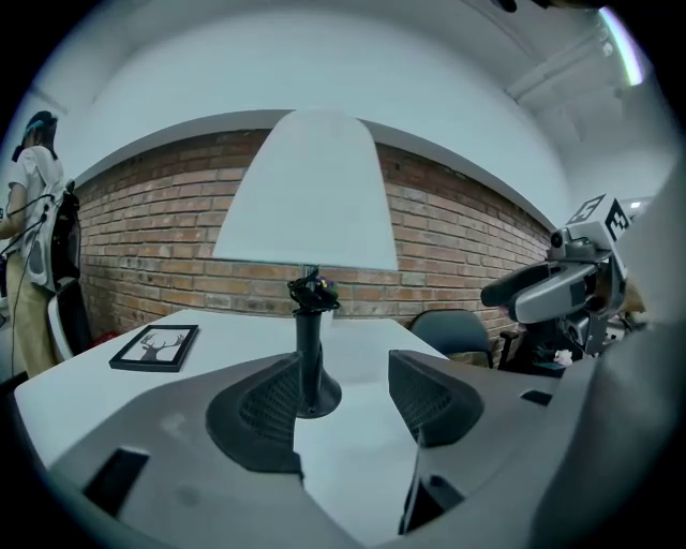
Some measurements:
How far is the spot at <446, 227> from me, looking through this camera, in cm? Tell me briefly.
The depth of the spot at <446, 227> is 64.4 centimeters.
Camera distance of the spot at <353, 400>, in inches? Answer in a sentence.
Seen from the camera, the spot at <353, 400> lies at a depth of 8.1 inches.
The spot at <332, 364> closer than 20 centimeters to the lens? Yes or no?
No
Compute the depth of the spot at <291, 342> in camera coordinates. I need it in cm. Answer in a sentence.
The distance from the camera to the spot at <291, 342> is 37.1 centimeters.
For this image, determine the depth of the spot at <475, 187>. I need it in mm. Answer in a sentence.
In this image, the depth of the spot at <475, 187> is roughly 675 millimeters.
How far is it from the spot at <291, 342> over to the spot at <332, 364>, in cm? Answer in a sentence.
The direct distance between the spot at <291, 342> and the spot at <332, 364> works out to 12.9 centimeters.
